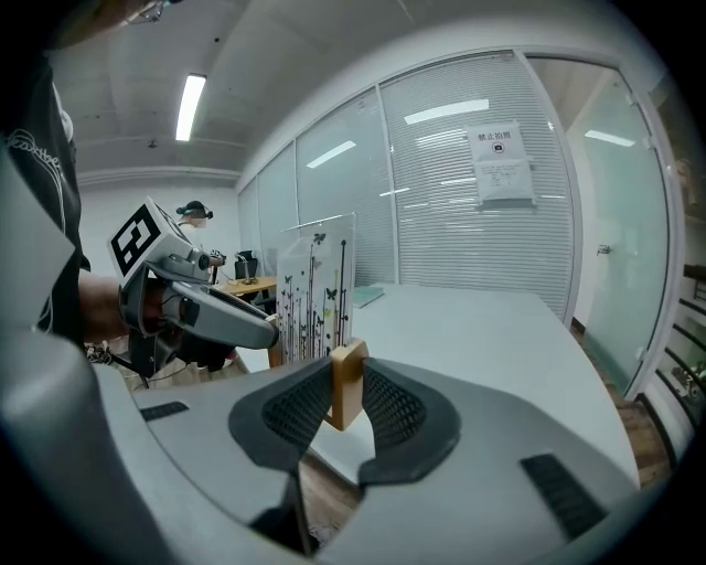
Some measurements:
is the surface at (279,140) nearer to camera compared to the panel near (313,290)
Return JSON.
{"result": false}
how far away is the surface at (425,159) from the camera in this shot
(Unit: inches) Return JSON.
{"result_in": 34.1}
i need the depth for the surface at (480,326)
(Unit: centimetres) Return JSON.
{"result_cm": 45.9}
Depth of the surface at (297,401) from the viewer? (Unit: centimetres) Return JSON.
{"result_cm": 7.2}
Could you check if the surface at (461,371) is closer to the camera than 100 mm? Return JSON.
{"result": false}
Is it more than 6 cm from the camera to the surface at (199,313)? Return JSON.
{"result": true}
